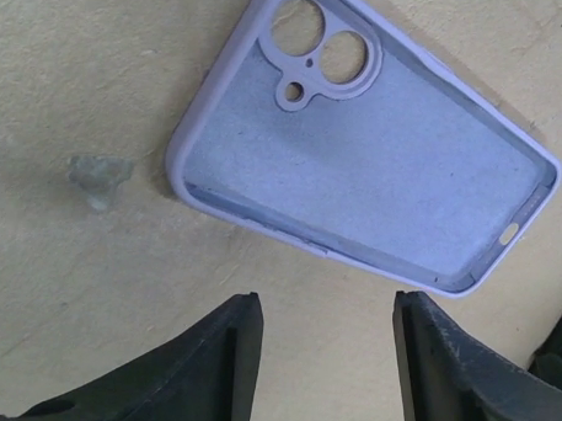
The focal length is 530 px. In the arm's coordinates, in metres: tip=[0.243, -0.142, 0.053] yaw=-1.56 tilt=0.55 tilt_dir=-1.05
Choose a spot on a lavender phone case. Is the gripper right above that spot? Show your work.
Lavender phone case: at (370, 147)
Where the gripper would land: (279, 231)
Offset right in the picture ≈ 0.037 m
Offset up in the picture ≈ 0.021 m
Picture right, in the arm's axes = (cos(yaw), sin(yaw)) = (cos(-1.56), sin(-1.56)) = (0.011, -1.000)
Picture up, in the arm's axes = (-sin(yaw), cos(yaw)) = (1.000, 0.011)
Move = offset right * picture right + offset up * picture up = 0.037 * (0.011, -1.000) + 0.021 * (1.000, 0.011) = (0.021, -0.037) m
Target = tip + move = (0.243, -0.142) + (0.021, -0.037) = (0.264, -0.179) m
Length of the move = sqrt(0.021^2 + (-0.037)^2) = 0.043 m
Lined up (within 0.02 m)? 0.043 >= 0.02, so no
